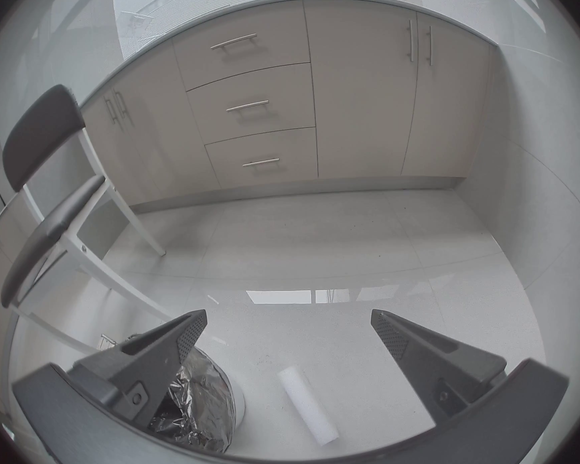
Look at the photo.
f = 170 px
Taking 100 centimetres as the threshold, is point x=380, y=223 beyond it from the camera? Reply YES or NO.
NO.
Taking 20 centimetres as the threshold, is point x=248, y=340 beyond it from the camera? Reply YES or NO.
YES.
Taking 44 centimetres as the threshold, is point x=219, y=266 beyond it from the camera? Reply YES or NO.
YES.
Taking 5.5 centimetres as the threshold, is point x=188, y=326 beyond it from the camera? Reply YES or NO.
YES.
